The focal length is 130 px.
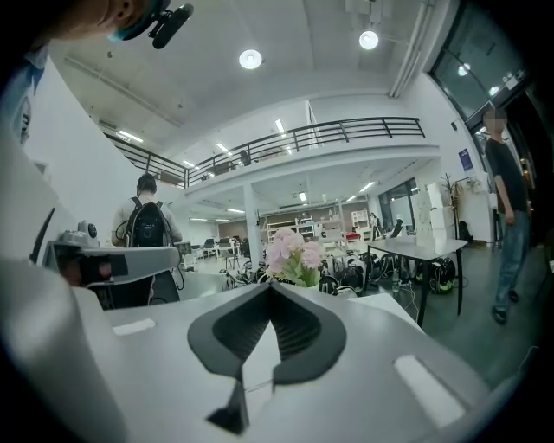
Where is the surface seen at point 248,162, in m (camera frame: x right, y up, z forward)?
(-0.717, 1.592, 3.509)

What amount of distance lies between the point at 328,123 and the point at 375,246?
3.122 metres

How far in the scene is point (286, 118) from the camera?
4.595 metres

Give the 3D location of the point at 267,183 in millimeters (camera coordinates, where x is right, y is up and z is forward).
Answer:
(-193, 936, 3483)

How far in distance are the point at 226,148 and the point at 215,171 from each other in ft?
10.117

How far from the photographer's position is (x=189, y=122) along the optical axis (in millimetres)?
3881

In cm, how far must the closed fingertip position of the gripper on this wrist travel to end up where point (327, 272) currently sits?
205.1

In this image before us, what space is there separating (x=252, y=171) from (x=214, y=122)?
2.781 metres

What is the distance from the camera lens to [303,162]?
2.826 meters

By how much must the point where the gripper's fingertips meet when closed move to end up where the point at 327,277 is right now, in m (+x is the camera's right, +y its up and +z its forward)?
(0.704, -0.719, 1.439)

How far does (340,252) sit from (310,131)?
3288 millimetres

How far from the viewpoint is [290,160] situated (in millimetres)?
2824

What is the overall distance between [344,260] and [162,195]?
5109 millimetres

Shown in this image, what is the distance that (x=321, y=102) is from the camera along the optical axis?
118.94 inches

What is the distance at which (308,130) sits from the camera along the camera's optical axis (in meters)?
3.262

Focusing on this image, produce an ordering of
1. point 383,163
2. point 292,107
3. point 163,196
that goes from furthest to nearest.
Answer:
point 292,107
point 163,196
point 383,163

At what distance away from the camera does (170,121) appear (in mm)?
3696

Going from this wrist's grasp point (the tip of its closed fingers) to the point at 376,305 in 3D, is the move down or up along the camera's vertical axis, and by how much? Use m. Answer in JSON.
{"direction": "down", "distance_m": 0.286}

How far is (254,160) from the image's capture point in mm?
3609

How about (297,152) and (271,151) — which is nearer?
(297,152)

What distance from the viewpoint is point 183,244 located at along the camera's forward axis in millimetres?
4679

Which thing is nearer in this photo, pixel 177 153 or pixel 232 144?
pixel 177 153

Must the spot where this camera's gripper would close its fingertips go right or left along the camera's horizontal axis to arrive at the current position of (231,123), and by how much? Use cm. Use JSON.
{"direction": "left", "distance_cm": 143.8}

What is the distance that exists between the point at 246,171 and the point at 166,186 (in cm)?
261.7

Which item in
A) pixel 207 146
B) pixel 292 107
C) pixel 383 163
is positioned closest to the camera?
pixel 383 163

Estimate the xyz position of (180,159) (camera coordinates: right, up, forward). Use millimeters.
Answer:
(-5228, 3275, 6023)
